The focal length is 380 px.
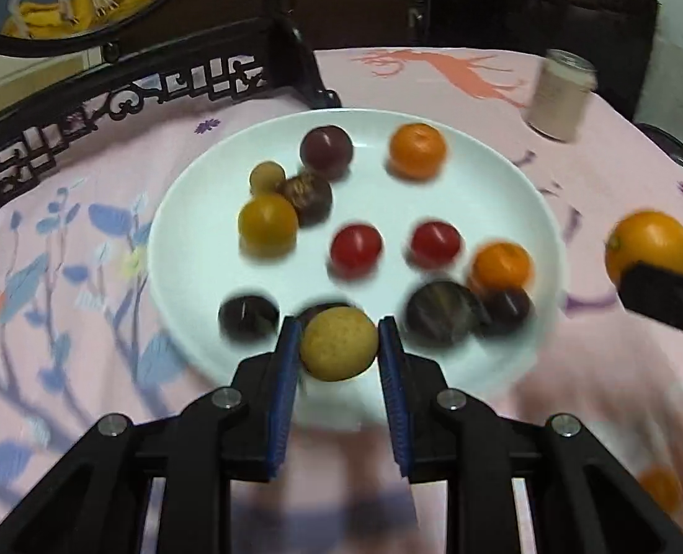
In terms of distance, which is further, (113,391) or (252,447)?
(113,391)

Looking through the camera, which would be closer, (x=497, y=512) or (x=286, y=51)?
(x=497, y=512)

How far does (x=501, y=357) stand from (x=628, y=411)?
0.107 m

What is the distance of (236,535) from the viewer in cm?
14.2

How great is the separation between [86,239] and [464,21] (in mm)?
1084

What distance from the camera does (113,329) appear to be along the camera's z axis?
0.201 m

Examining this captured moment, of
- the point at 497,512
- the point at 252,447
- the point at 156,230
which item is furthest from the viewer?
the point at 156,230

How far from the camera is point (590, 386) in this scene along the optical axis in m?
0.189

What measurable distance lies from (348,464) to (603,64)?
1.606m

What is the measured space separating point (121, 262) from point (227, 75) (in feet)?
0.723

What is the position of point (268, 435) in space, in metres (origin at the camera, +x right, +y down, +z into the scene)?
(-0.015, 0.034, 0.076)

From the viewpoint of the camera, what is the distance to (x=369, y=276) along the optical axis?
23.0 cm

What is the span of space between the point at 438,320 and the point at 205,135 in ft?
0.904

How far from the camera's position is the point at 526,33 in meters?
0.916

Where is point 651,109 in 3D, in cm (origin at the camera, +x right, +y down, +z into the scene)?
(127.2, -62.6, 105.3)

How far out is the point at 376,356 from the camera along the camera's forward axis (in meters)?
0.122

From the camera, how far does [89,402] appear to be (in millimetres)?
173

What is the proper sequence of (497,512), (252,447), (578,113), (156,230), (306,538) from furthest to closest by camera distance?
(578,113) > (156,230) > (306,538) > (252,447) > (497,512)

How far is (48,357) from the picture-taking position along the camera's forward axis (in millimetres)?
185

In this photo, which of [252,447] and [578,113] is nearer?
[252,447]

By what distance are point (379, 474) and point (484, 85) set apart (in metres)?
0.455

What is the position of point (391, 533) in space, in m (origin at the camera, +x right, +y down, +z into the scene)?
(0.023, 0.120, 0.147)

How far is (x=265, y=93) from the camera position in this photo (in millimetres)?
372
